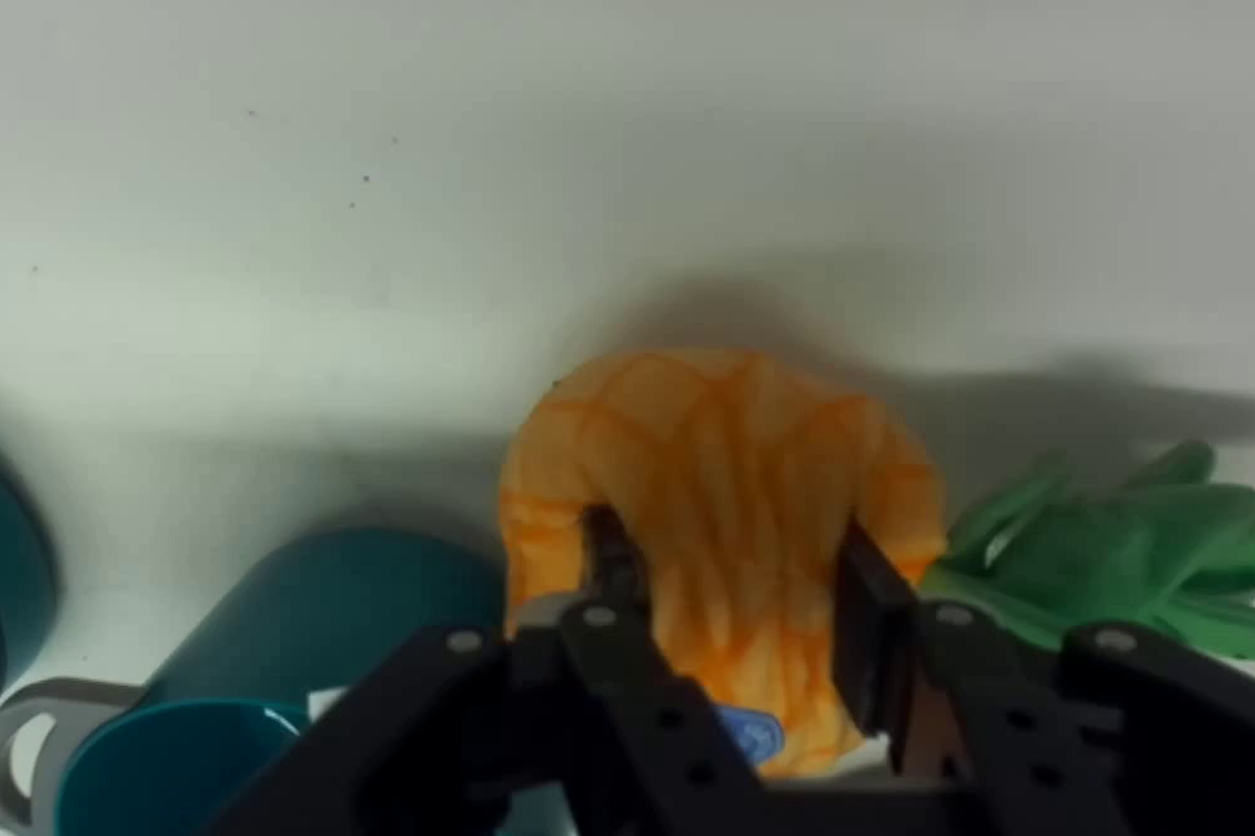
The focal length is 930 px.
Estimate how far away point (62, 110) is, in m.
0.218
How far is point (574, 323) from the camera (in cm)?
21.7
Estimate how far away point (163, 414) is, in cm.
24.9
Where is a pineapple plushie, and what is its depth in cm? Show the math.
Position in the image: (735, 455)
Endpoints: (509, 452), (831, 592)
Span in pixels = √((831 - 509)² + (592 - 452)²) = 351 px
Actual span ≈ 6.6 cm
Depth = focal length · actual span / span in pixels = 930 · 6.6 / 351 = 17.5 cm
